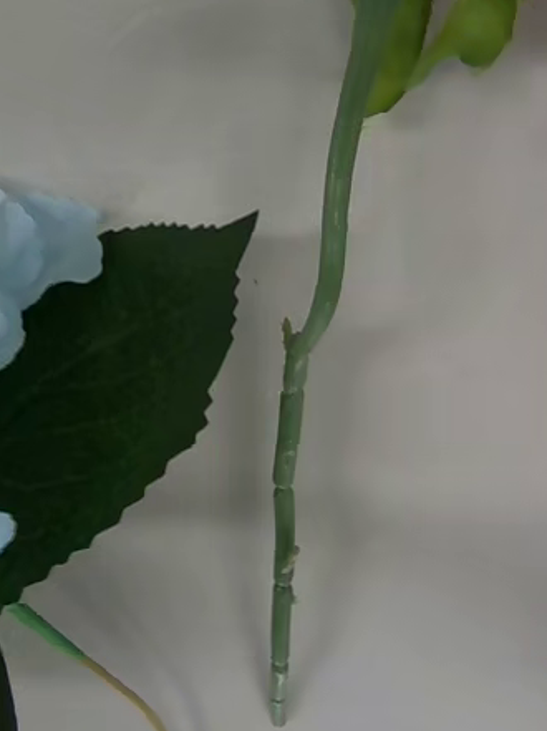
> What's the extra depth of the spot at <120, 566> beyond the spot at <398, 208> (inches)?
2.9 inches.
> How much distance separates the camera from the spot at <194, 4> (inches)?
The depth is 5.3 inches.
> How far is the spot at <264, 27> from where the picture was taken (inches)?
I'd say 5.3 inches.
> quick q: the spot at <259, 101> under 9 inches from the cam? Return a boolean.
true
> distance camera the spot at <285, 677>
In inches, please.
The spot at <285, 677> sits about 9.1 inches away.
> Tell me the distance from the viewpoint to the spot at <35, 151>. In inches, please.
The camera is 6.2 inches from the spot at <35, 151>.
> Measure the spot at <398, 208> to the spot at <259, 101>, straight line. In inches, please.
About 1.5 inches, straight-line.
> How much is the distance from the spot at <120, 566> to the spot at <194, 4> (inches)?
Close to 6.7 inches.
